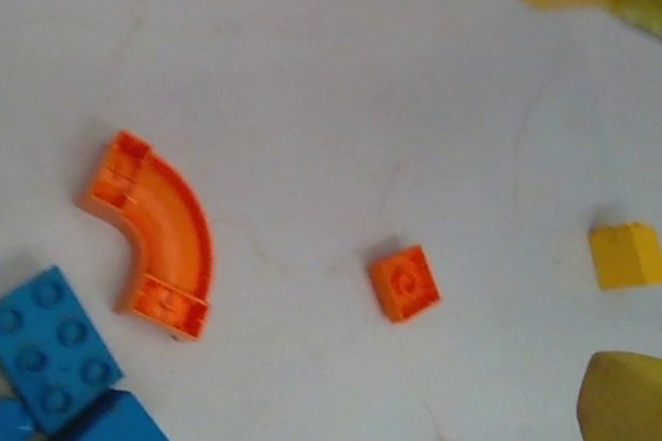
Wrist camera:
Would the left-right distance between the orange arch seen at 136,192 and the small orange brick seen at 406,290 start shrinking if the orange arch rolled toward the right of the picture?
yes
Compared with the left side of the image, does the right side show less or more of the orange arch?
less
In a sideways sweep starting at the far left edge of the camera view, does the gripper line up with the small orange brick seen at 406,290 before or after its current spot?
after
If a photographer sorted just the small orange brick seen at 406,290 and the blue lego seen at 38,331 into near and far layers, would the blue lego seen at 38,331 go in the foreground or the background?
the foreground
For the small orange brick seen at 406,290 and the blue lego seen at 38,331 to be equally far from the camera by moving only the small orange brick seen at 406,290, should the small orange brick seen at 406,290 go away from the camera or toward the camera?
toward the camera
